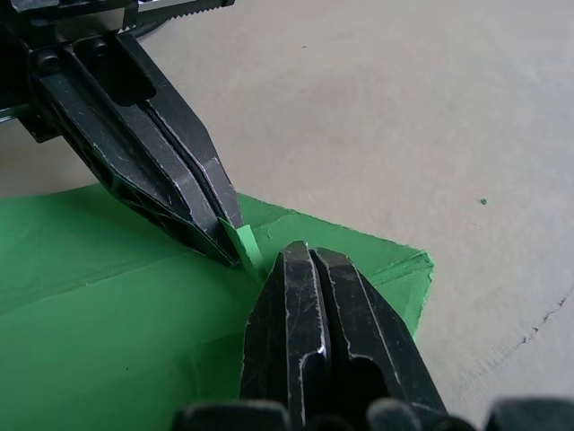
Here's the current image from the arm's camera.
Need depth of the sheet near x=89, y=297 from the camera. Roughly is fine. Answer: 10 centimeters
